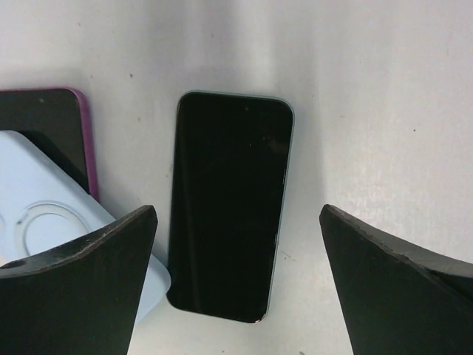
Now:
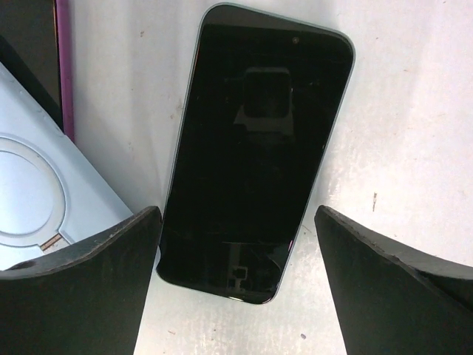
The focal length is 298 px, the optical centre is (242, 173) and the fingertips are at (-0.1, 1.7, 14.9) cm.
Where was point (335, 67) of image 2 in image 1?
[280, 123]
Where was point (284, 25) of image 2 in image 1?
[236, 99]
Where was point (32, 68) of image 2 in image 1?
[66, 154]
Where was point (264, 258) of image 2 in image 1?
[251, 281]
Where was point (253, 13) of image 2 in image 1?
[213, 95]
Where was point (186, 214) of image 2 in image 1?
[185, 248]
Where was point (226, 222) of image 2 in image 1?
[217, 252]
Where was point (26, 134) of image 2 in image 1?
[62, 199]
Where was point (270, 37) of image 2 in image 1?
[228, 109]
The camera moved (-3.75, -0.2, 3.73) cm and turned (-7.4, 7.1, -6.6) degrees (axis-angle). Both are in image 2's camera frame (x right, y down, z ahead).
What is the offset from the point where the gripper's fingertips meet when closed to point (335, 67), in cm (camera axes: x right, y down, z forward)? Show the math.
Same point in image 1: (280, 123)
Lens distortion: small
Without the rotation = (280, 123) rotated by (7.4, -7.1, 6.6) degrees = (251, 86)
Disparity in x = 251 - 335 = -84 px
Pixels from centre = 251 - 242 = 9 px
Depth = (focal length * move right - pixels from centre * move ahead) / disparity = (298 * (-3.75) - 9 * 3.73) / (-84) = (-1117.5 - 33.57) / (-84) = -1151.07 / (-84) = 13.7 cm
Right of the camera = (x - centre x) * depth / focal length = (335 - 242) * 13.7 / 298 = 4.3 cm
Down from the camera = (y - centre y) * depth / focal length = (67 - 173) * 13.7 / 298 = -4.9 cm
Offset = (right, down, depth) - fingertips = (4.3, -4.9, 13.7) - (-0.1, 1.7, 14.9) = (4.4, -6.6, -1.2) cm
Would the fingertips close on that exact spot? no
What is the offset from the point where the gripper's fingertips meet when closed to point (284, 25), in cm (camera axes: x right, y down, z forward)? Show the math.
Same point in image 1: (236, 99)
Lens distortion: small
Without the rotation = (236, 99) rotated by (7.4, -7.1, 6.6) degrees = (209, 53)
Disparity in x = 209 - 284 = -75 px
Pixels from centre = 209 - 242 = -33 px
Depth = (focal length * move right - pixels from centre * move ahead) / disparity = (298 * (-3.75) - (-33) * 3.73) / (-75) = (-1117.5 - (-123.09)) / (-75) = -994.41 / (-75) = 13.3 cm
Right of the camera = (x - centre x) * depth / focal length = (284 - 242) * 13.3 / 298 = 1.9 cm
Down from the camera = (y - centre y) * depth / focal length = (25 - 173) * 13.3 / 298 = -6.6 cm
Offset = (right, down, depth) - fingertips = (1.9, -6.6, 13.3) - (-0.1, 1.7, 14.9) = (2.0, -8.3, -1.6) cm
Would the fingertips close on that exact spot? no
